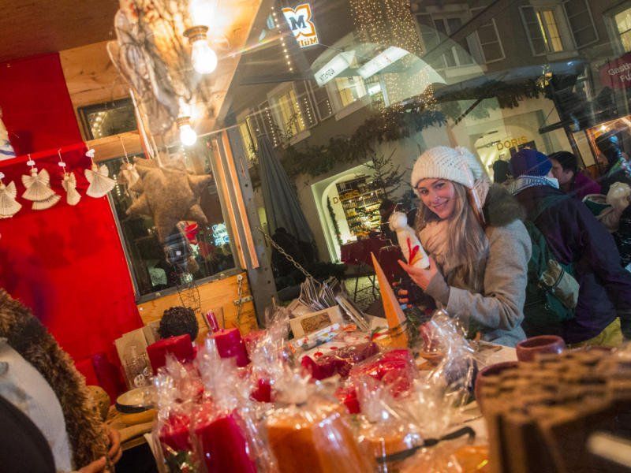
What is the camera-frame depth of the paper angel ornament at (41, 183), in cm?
302.3
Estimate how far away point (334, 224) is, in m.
3.19
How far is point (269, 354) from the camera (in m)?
1.53
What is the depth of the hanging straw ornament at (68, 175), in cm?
311.3
